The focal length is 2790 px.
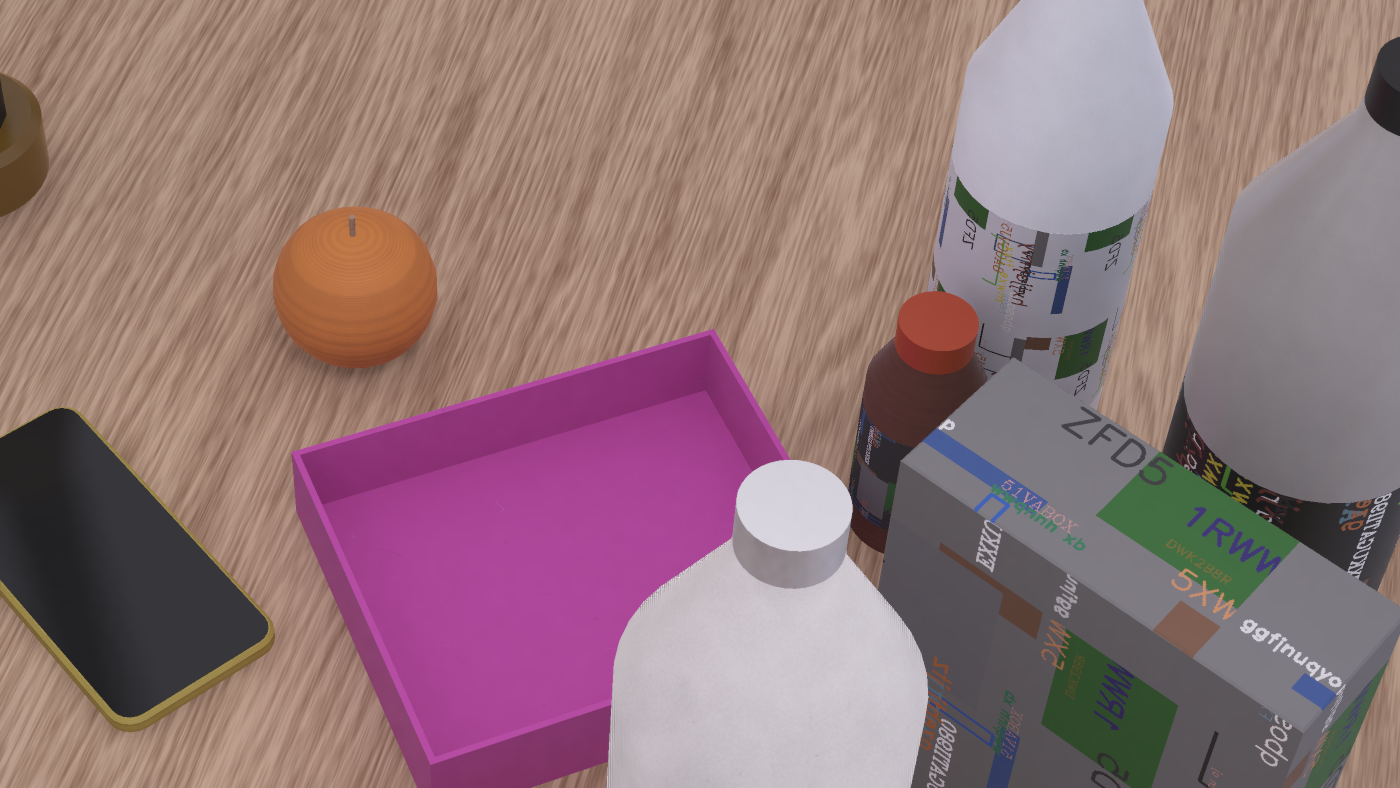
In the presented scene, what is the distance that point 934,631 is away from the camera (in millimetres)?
907

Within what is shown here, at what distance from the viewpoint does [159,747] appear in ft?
3.361

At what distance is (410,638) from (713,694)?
340 mm

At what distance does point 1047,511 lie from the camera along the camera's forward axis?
2.802 feet

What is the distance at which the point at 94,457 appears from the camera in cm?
110.1

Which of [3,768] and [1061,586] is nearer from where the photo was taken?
[1061,586]

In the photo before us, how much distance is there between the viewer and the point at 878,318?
1.185 meters

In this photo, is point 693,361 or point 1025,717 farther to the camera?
point 693,361

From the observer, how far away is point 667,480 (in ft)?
3.664

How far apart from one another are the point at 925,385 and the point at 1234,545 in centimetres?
20.7

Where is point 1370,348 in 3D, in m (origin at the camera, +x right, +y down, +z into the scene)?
(0.210, -0.014, 0.873)

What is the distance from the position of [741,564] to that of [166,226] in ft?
1.783

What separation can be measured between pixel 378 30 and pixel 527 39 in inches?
2.70

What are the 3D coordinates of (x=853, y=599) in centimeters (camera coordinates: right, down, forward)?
(4.1, 5.4, 73.8)

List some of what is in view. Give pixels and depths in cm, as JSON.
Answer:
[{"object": "phone", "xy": [115, 576], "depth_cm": 106.4}]

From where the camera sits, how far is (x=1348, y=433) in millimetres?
904

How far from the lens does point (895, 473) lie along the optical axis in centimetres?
106.5
